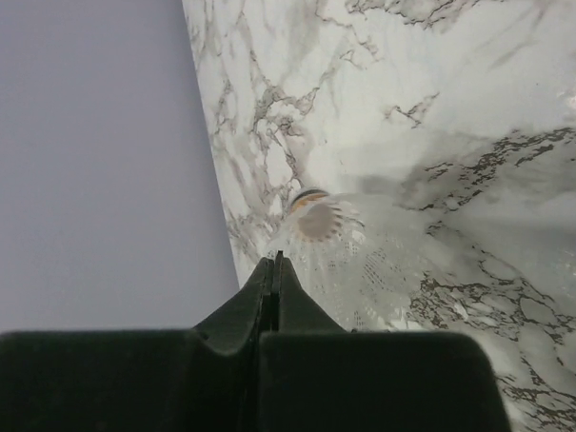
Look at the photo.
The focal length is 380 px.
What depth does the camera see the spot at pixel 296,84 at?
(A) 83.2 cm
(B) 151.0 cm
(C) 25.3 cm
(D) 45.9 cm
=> (C)
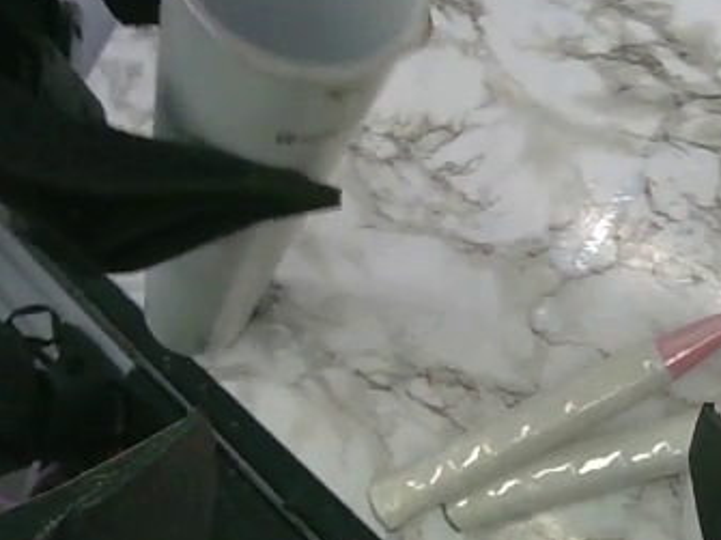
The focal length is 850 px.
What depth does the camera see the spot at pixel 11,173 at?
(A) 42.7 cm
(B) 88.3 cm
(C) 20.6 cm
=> (C)
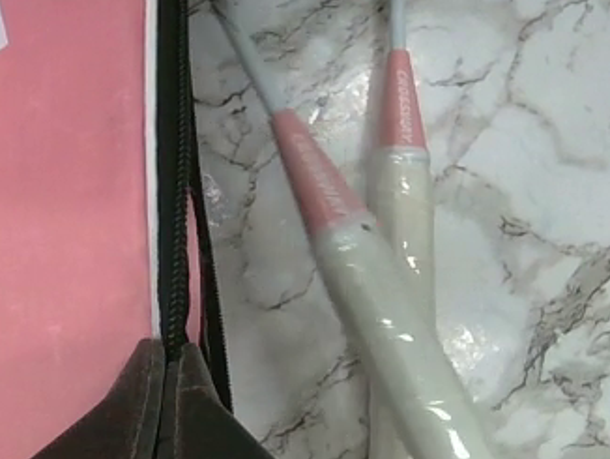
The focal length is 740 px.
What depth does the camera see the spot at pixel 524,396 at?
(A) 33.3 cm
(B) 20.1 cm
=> (A)
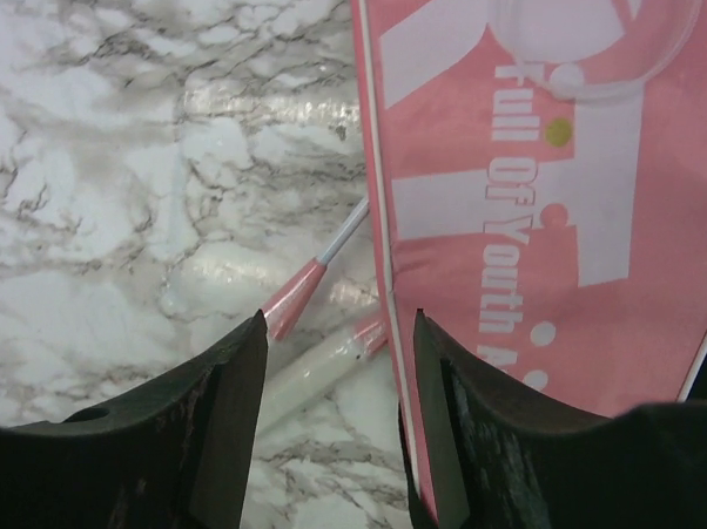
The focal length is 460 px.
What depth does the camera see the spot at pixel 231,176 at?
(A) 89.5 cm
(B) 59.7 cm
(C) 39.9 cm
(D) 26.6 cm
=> (D)
